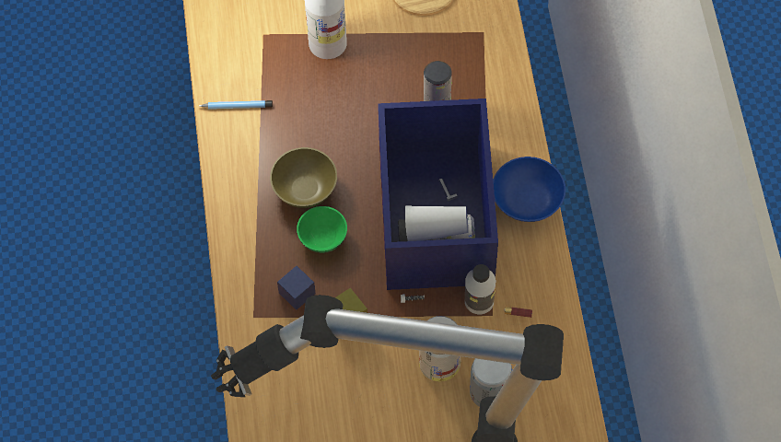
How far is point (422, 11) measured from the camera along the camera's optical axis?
145.07 inches

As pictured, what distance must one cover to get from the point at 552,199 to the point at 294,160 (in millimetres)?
495

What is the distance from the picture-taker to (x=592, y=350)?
4220 millimetres

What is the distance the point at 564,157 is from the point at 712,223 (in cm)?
132.8

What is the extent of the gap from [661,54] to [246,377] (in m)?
0.974

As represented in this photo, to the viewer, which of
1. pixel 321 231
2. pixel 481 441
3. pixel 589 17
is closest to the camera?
pixel 481 441

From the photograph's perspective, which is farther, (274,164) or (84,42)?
(84,42)

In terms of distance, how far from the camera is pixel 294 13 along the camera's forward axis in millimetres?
3703

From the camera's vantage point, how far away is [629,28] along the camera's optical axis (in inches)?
143.70

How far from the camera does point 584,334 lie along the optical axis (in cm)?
336.5

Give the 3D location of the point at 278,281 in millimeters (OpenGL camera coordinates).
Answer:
(-204, -110, -3369)

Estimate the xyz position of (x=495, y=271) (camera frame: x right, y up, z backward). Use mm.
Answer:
(192, -91, -3364)

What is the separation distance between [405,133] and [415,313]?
0.347m

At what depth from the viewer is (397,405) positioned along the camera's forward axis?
3305mm

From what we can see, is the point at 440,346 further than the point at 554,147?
No

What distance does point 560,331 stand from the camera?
2862 millimetres

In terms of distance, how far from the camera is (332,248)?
341.4 centimetres
